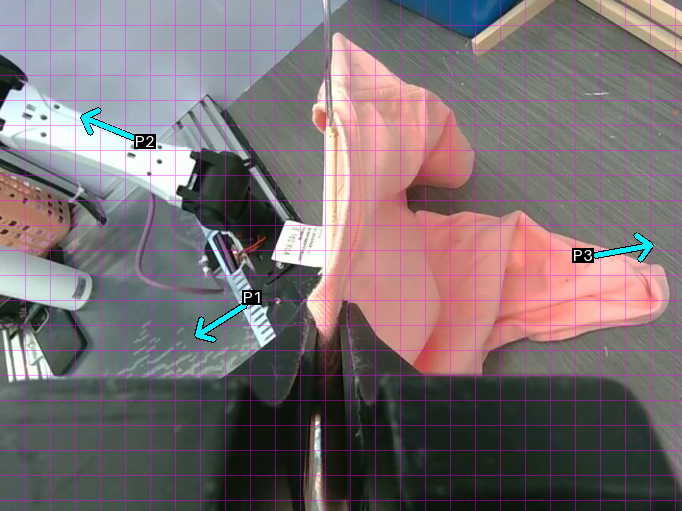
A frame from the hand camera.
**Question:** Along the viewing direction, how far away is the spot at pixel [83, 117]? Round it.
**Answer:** Approx. 18 in.

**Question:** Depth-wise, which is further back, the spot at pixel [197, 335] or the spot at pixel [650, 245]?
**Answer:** The spot at pixel [197, 335].

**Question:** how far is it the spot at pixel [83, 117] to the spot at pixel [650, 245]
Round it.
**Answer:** Approx. 24 in.

